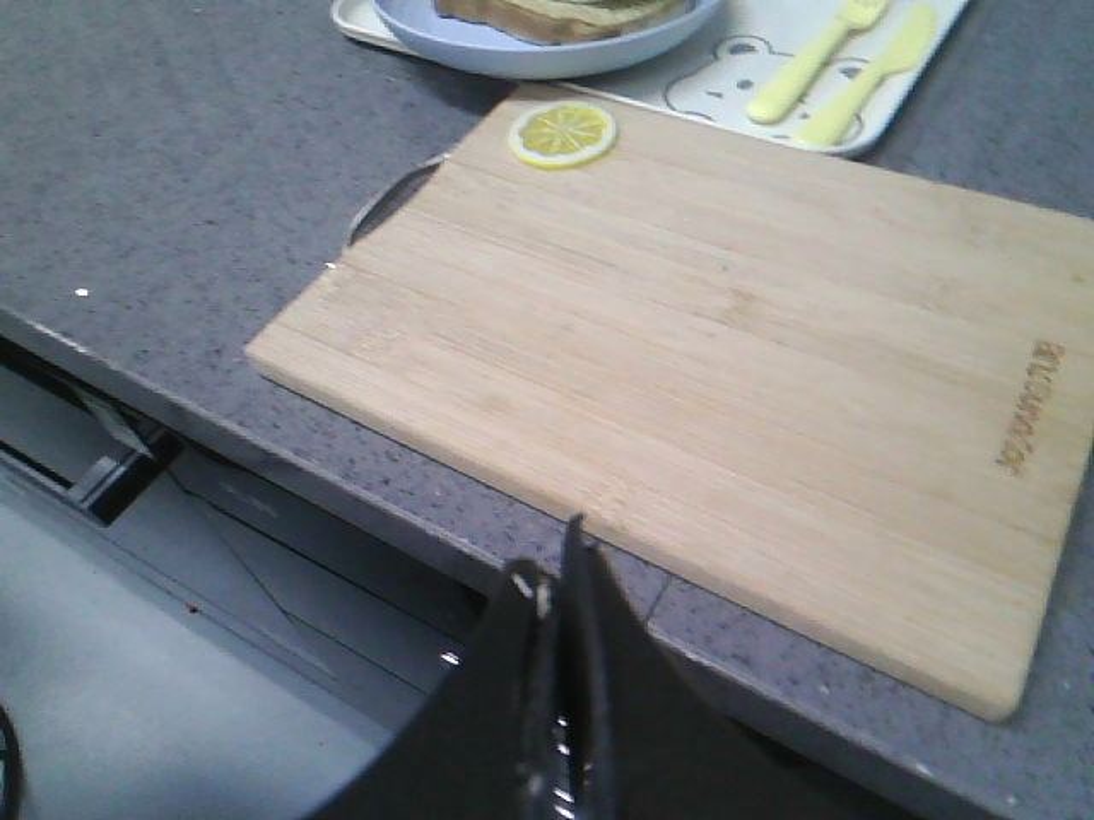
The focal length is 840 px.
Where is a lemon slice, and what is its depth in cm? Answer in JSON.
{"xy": [571, 132], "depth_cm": 45.4}
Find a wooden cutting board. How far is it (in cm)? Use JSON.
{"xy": [799, 374], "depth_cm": 34.4}
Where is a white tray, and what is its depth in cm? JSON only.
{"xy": [708, 77], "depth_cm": 50.4}
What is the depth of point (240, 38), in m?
0.59
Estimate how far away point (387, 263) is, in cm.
40.8
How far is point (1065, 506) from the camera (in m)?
0.30
